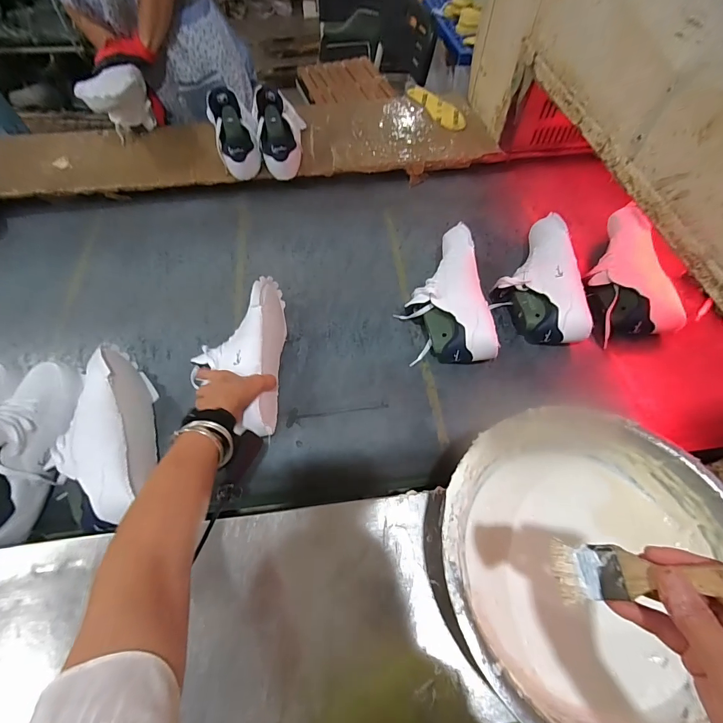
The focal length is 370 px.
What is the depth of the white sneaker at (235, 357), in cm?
60.5
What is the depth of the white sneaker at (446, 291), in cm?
66.5
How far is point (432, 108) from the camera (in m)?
1.019
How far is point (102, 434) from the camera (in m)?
0.509
